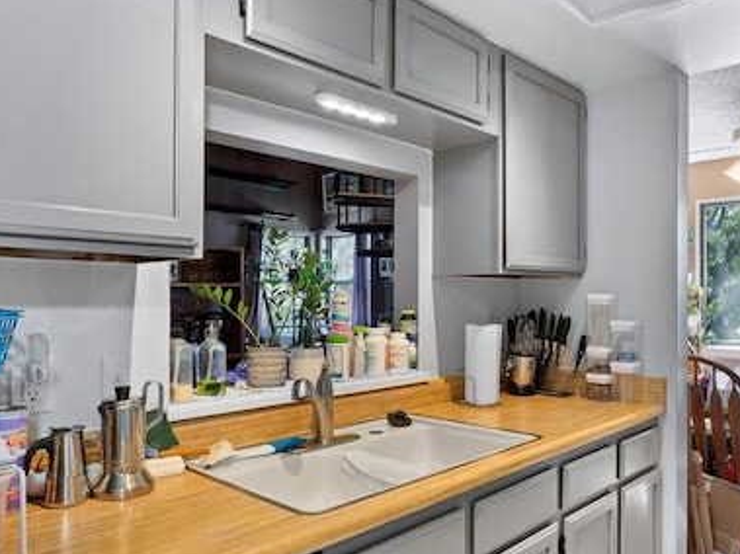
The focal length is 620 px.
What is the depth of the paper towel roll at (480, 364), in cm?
225.8
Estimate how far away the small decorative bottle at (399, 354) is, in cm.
223.0
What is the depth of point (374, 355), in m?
2.167
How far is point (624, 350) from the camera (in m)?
2.400
